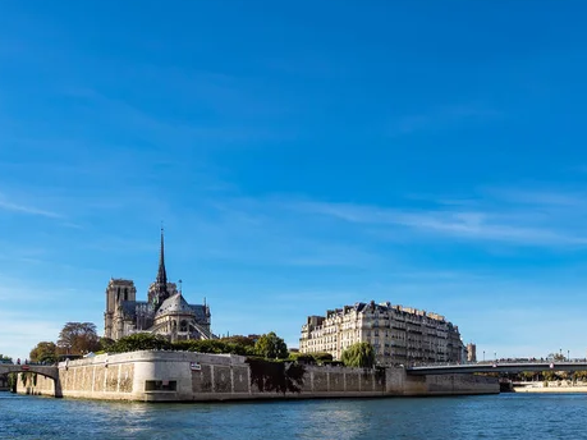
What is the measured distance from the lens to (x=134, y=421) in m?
53.5

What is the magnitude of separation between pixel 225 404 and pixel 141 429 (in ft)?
108

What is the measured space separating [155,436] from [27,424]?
14568mm

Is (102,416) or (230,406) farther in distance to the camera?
(230,406)

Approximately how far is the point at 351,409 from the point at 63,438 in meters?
37.4

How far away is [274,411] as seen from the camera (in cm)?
6957

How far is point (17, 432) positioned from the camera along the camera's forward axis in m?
45.7

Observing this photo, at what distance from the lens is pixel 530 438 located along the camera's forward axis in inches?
1903

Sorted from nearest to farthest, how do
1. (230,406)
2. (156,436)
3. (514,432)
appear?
(156,436), (514,432), (230,406)

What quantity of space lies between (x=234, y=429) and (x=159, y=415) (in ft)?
42.6

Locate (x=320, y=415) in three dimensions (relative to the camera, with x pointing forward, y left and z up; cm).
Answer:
(6594, -226, -1655)

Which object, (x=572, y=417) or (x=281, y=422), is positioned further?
(x=572, y=417)

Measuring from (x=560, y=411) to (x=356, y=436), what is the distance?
4100cm

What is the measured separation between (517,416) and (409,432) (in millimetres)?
24305

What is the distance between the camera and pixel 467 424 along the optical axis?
59485mm

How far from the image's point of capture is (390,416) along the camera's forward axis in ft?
216

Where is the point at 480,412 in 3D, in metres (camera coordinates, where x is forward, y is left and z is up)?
(76.50, -18.15, -18.77)

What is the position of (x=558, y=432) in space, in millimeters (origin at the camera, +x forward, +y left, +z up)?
(52009, -17425, -14051)

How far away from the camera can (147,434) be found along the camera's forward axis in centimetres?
4435

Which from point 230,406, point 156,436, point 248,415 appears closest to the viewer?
point 156,436

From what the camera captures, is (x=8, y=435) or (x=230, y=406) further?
(x=230, y=406)

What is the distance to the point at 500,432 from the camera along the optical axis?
170 feet

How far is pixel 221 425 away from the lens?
5156cm
